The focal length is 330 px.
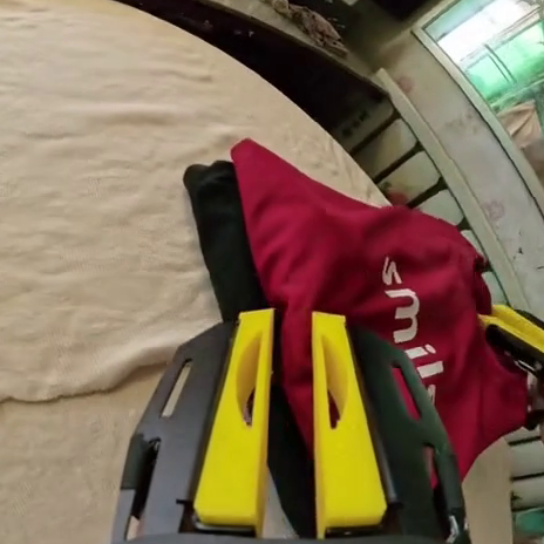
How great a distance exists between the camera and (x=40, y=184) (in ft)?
0.553

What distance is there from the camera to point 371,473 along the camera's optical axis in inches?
2.46

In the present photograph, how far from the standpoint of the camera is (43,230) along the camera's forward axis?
16.1 cm

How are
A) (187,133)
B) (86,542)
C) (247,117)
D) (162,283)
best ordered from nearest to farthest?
(86,542)
(162,283)
(187,133)
(247,117)

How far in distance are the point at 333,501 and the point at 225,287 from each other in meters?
0.147

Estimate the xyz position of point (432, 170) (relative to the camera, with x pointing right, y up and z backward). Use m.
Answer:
(0.458, 0.307, -0.875)

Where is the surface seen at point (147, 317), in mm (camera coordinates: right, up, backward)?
(-71, -24, -179)

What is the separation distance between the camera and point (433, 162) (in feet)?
2.843

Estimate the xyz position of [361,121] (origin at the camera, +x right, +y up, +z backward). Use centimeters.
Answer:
(28.8, 50.6, -101.7)

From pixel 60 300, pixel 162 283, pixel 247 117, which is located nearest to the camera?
pixel 60 300

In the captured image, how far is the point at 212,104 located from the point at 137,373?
260 mm

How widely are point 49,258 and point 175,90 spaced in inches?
8.01

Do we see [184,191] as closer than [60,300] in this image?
No

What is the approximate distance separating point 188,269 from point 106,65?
210 mm

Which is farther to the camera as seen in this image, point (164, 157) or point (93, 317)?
point (164, 157)

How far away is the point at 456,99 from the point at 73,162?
3.264 ft

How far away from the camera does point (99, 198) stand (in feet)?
0.620

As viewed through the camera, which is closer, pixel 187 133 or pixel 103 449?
pixel 103 449

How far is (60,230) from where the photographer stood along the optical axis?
16.7cm

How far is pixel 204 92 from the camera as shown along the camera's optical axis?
0.306 metres

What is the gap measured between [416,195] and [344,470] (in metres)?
0.992

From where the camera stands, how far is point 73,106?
20.4cm

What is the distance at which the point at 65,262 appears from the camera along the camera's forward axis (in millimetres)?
162
